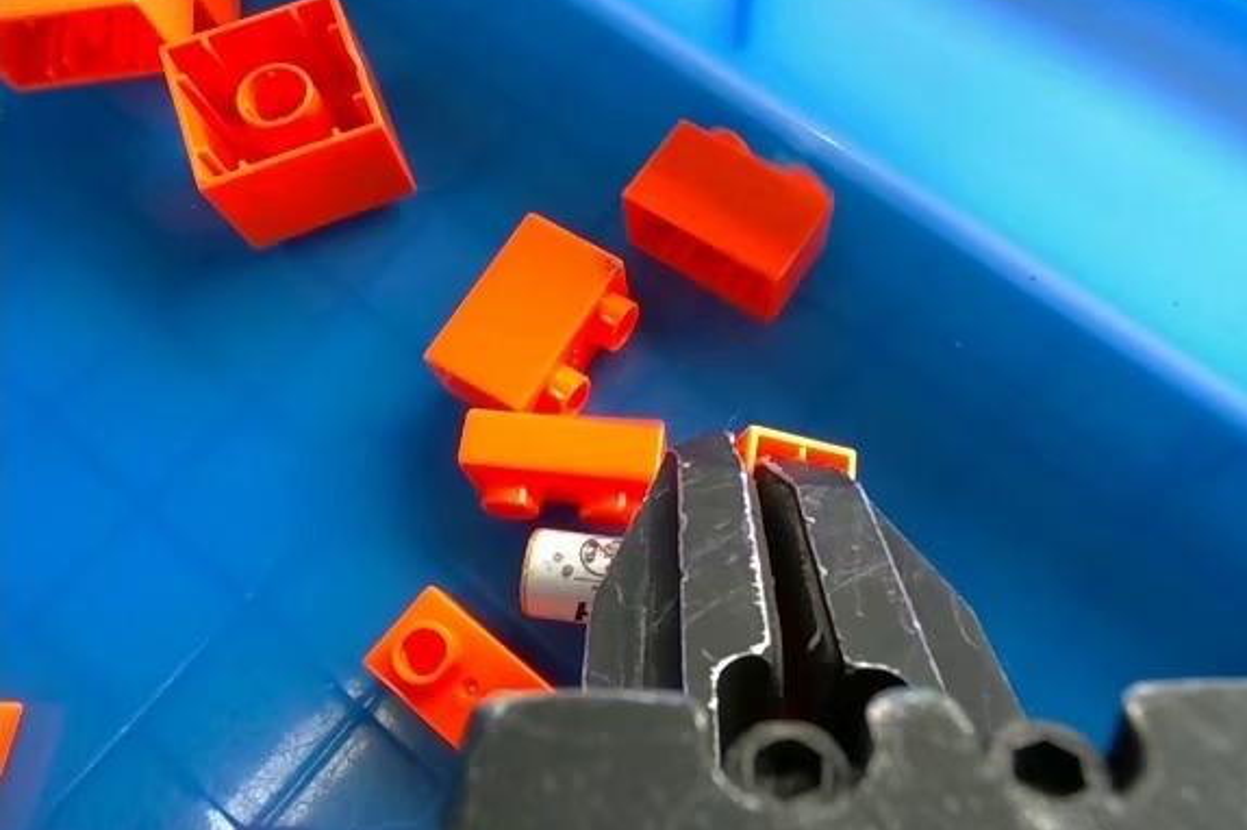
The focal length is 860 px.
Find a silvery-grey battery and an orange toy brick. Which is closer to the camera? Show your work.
Silvery-grey battery: pixel (568, 563), depth ≈ 12.5 cm
Orange toy brick: pixel (292, 144), depth ≈ 14.9 cm
Comparison: 12.5 < 14.9
Closer to the camera: silvery-grey battery
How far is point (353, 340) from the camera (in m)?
0.153
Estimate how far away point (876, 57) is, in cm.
13.8
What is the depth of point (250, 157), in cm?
15.1
